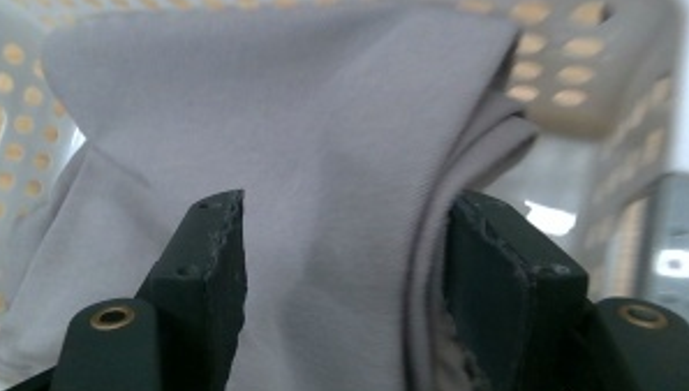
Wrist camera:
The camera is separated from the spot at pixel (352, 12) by 149 mm.
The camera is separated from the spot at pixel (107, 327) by 62 mm.
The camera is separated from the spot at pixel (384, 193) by 139 mm.
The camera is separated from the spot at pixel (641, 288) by 102 mm.
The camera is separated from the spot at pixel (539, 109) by 180 mm.
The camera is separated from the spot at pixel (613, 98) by 161 mm.
